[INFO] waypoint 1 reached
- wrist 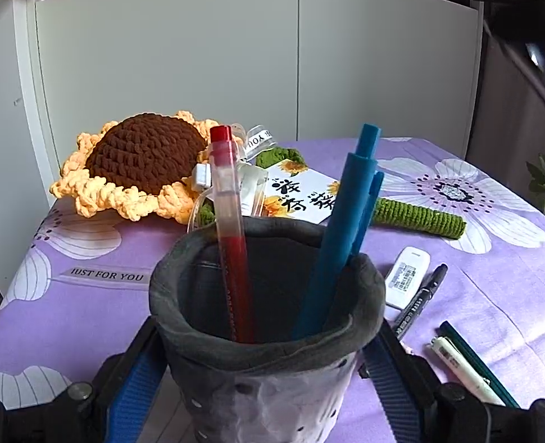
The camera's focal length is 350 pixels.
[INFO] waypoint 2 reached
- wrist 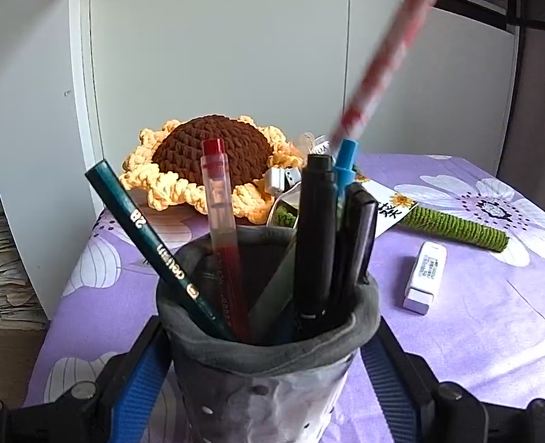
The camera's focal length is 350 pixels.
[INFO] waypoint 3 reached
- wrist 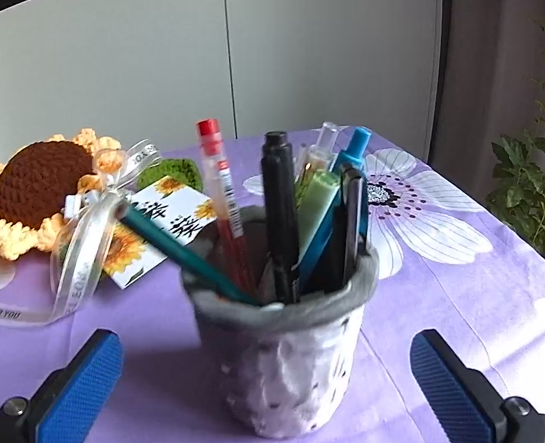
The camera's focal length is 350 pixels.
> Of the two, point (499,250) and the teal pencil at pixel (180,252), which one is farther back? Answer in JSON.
{"value": "point (499,250)"}
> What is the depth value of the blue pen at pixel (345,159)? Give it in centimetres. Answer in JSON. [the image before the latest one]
{"value_cm": 11.1}
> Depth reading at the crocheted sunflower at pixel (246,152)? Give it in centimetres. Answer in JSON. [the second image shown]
{"value_cm": 34.1}
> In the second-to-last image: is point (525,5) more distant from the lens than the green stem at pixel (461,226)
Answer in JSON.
{"value": true}
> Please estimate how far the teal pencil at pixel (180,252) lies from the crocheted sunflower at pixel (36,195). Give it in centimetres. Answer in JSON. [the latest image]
{"value_cm": 25.1}
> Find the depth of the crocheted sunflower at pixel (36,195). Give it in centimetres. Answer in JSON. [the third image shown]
{"value_cm": 26.8}
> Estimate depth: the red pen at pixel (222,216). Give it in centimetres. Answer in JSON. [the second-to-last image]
{"value_cm": 11.6}
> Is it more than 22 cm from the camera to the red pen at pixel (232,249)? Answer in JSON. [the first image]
{"value": false}
